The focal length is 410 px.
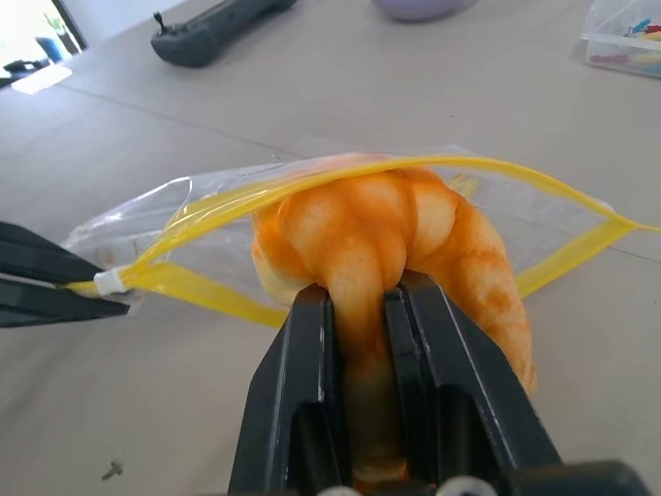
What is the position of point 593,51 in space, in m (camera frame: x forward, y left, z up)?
(0.307, -0.202, 0.150)

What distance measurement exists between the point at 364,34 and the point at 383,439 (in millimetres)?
415

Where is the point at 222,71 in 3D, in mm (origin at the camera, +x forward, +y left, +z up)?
(394, 101, 171)

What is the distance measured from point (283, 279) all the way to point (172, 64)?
0.437 metres

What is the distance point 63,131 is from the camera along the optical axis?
0.372 meters

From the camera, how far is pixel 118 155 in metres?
0.319

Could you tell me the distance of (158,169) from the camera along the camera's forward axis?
292 millimetres

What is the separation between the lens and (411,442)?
0.208 feet

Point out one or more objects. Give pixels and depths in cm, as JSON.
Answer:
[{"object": "snack", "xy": [383, 234], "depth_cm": 8.0}]

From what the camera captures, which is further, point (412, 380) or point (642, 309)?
point (642, 309)

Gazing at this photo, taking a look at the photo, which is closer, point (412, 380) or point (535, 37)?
point (412, 380)

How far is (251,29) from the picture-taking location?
0.463 meters

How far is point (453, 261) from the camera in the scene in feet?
0.319

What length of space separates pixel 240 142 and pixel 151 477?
0.224 m

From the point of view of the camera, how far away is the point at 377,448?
0.227 feet

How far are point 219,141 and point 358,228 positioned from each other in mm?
254

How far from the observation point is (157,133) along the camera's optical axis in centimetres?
33.1

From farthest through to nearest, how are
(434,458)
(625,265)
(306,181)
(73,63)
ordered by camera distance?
(73,63) → (625,265) → (306,181) → (434,458)
